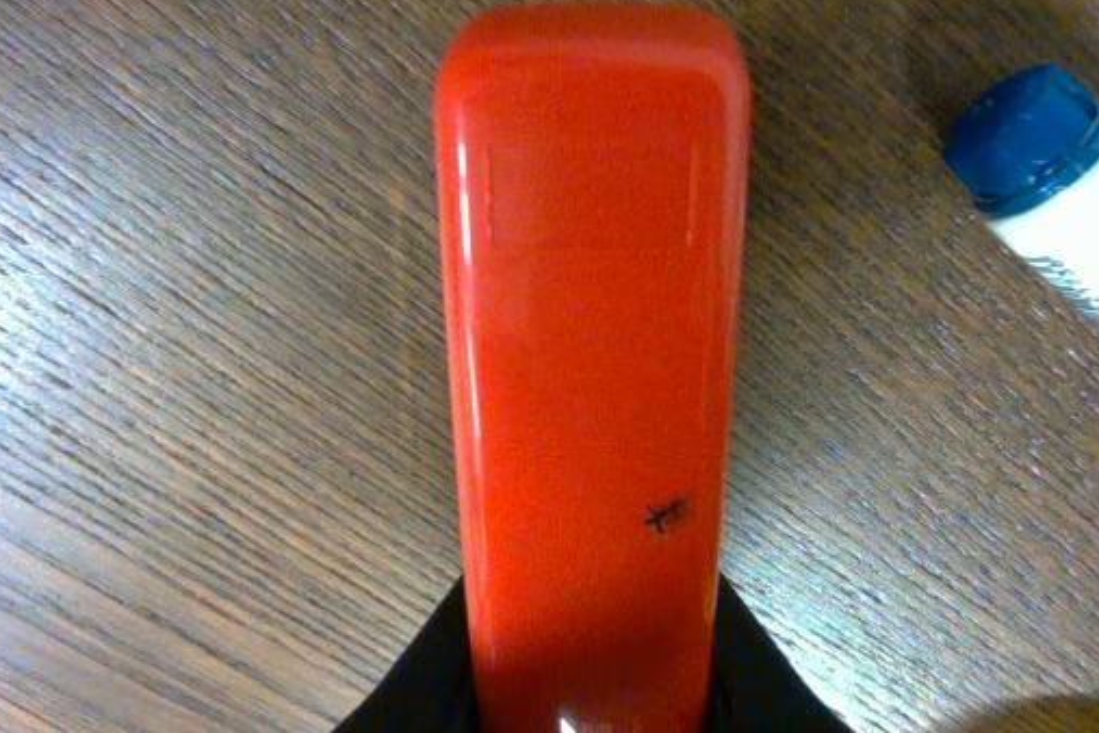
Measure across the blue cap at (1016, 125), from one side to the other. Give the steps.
Real size ≈ 1.3 cm
Opposite edges: (985, 94), (1072, 181)
Size in the image = √((1072 − 985)² + (181 − 94)²) = 123 px
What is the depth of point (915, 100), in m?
0.080
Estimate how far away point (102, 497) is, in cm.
10.1
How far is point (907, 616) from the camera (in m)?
0.100
